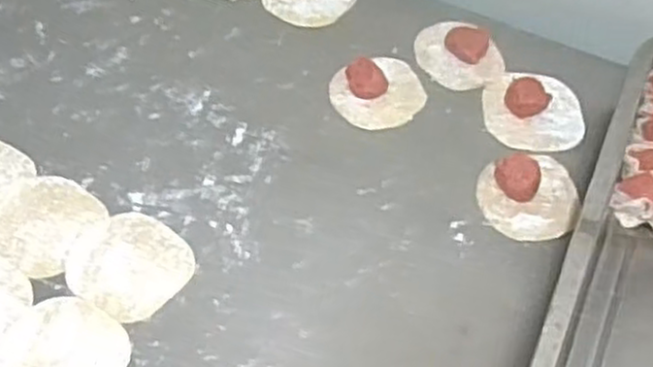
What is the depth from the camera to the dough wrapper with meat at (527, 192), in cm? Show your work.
Opposite edges: (475, 196), (579, 196)
Actual size across the line of sight ~ 8.1 cm
Apparent size = 579 - 475 = 104 px
Focal length ~ 760 px
Distance from the camera = focal length * actual size / apparent size = 760 * 8.1 / 104 = 59.2 cm
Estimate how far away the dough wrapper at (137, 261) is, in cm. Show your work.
Opposite edges: (84, 232), (168, 302)
Actual size across the line of sight ~ 8.0 cm
Apparent size = sqrt((168 - 84)**2 + (302 - 232)**2) = 109 px
Distance from the camera = focal length * actual size / apparent size = 760 * 8.0 / 109 = 55.8 cm
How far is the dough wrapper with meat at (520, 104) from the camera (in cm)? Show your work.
Opposite edges: (483, 113), (582, 113)
Actual size across the line of sight ~ 8.4 cm
Apparent size = 582 - 483 = 99 px
Distance from the camera = focal length * actual size / apparent size = 760 * 8.4 / 99 = 64.5 cm
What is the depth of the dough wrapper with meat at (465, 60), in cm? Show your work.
Opposite edges: (414, 57), (502, 57)
Actual size across the line of sight ~ 7.8 cm
Apparent size = 502 - 414 = 88 px
Distance from the camera = focal length * actual size / apparent size = 760 * 7.8 / 88 = 67.4 cm
